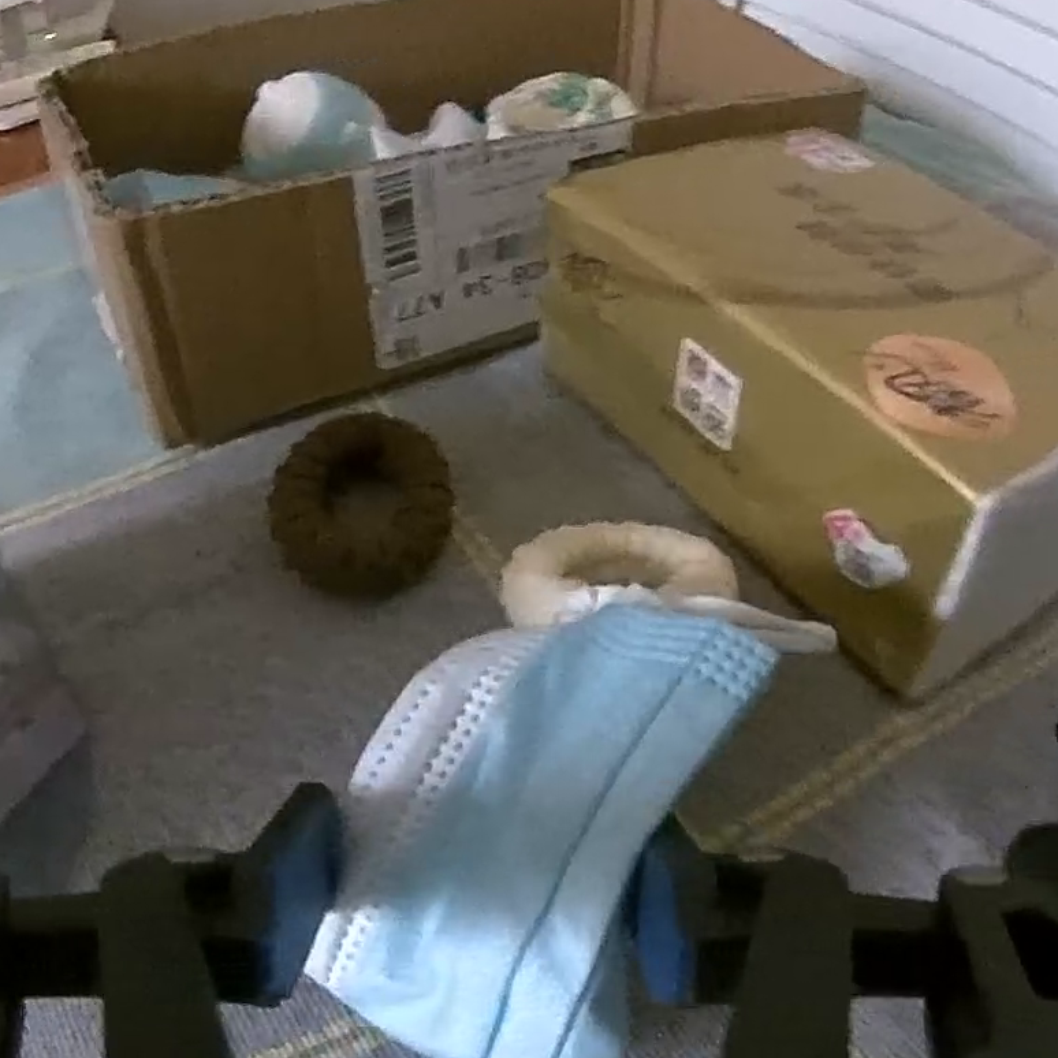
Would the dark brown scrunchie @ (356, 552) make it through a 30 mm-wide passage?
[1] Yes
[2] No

[2]

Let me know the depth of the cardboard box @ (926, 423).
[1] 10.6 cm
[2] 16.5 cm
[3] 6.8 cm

[2]

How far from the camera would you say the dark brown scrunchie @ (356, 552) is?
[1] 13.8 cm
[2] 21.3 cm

[2]

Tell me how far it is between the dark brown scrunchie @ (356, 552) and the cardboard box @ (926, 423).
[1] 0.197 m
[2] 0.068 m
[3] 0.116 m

[3]

